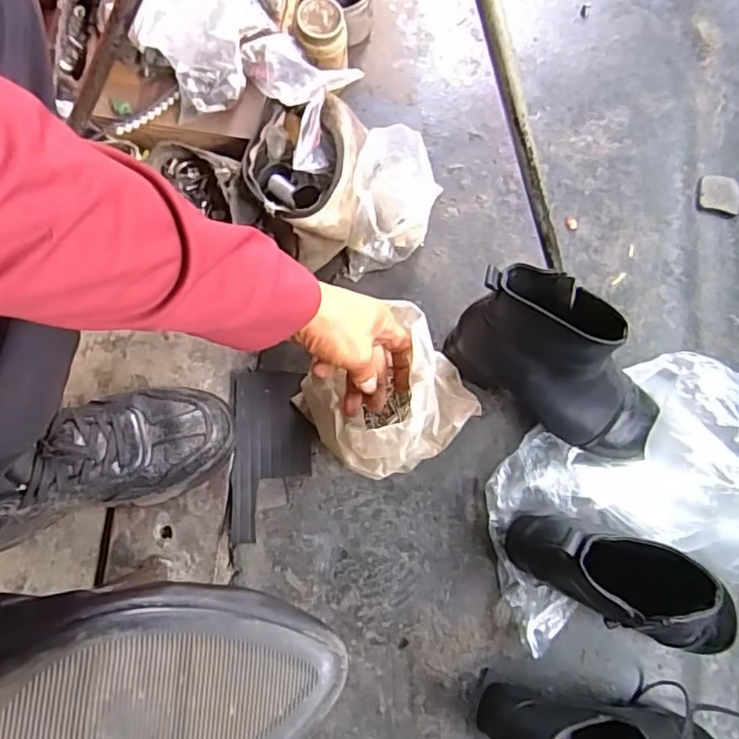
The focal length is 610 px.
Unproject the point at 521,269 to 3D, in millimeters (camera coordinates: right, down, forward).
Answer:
(121, -80, 483)

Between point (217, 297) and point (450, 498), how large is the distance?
0.32 metres

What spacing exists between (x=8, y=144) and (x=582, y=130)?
593 millimetres

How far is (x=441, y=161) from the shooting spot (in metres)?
0.64

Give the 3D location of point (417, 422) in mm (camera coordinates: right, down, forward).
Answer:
(38, 42, 477)

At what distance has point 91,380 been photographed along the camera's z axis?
0.58 meters

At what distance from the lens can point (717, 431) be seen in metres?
0.50

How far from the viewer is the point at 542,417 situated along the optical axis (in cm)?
56.8

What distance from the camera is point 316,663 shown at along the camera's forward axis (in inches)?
8.26

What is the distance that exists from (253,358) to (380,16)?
406 mm

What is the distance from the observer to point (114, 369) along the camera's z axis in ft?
1.93

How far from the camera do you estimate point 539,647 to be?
0.53 meters

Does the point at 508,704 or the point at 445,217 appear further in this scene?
the point at 445,217

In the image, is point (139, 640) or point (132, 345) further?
point (132, 345)

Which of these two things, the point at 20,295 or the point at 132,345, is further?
the point at 132,345

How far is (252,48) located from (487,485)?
0.46m

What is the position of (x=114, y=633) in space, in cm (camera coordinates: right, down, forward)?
(-8.0, 8.2, 19.0)

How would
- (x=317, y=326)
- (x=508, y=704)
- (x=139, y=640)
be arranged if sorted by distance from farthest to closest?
(x=508, y=704), (x=317, y=326), (x=139, y=640)

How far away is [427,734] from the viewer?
0.54 m

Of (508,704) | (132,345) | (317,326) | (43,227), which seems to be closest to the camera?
(43,227)

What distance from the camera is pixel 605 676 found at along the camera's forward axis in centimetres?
54.6

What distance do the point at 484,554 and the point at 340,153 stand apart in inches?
15.26

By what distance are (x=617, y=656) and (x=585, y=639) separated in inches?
1.21
